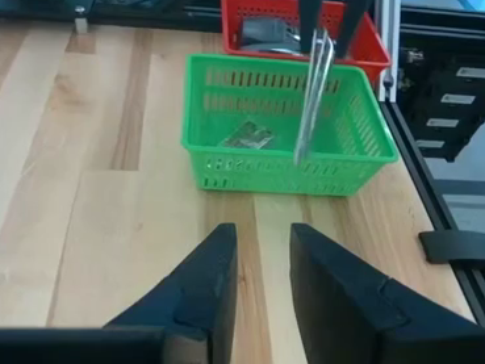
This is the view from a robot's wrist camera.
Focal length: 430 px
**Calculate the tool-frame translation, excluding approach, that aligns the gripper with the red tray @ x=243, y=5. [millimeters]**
2 millimeters right, then 63 millimeters up.

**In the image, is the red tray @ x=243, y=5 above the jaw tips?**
Yes.

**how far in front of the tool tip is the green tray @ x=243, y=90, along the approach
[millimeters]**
About 279 millimeters.

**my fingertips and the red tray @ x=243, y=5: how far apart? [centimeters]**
About 37.9 centimeters.

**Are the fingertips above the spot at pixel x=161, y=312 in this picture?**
Yes.

